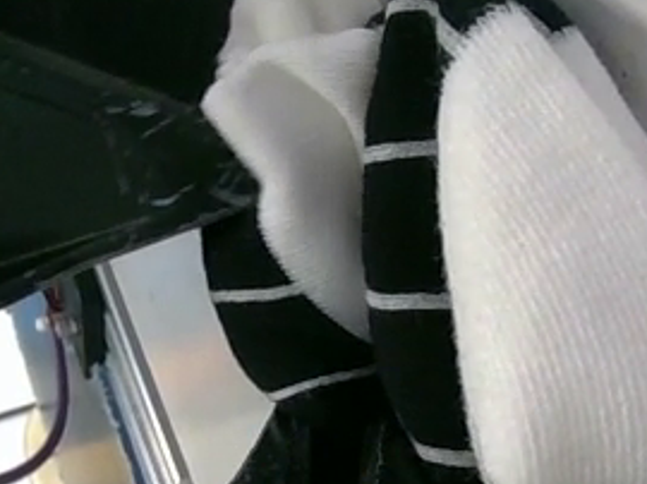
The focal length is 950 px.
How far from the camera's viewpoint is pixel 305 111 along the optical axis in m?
0.125

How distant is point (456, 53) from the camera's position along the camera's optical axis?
0.093 meters

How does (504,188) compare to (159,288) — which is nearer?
(504,188)

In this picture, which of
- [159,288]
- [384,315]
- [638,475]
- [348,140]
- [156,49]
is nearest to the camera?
[638,475]

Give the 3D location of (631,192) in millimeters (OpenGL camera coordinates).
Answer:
(27, 4, -83)

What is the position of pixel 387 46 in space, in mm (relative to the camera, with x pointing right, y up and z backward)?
(7, 22, -108)

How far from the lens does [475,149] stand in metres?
0.087

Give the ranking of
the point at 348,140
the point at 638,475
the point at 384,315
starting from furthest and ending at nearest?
the point at 348,140, the point at 384,315, the point at 638,475

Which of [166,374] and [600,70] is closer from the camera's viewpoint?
[600,70]

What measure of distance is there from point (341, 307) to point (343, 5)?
4.2cm

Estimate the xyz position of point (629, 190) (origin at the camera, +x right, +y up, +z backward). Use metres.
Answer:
(0.027, 0.005, -0.083)

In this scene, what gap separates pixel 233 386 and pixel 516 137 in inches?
7.26

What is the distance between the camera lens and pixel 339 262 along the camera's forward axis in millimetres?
124

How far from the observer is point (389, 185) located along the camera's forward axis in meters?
0.102

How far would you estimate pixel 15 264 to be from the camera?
0.142 m

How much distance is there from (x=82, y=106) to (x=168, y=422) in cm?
25.0

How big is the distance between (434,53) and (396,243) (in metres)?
0.020

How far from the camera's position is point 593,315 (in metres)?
0.081

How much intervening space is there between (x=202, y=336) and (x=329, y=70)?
165 mm

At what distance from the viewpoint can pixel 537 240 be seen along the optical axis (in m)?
0.083

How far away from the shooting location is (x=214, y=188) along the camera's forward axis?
0.132 meters

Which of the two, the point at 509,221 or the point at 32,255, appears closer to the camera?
the point at 509,221
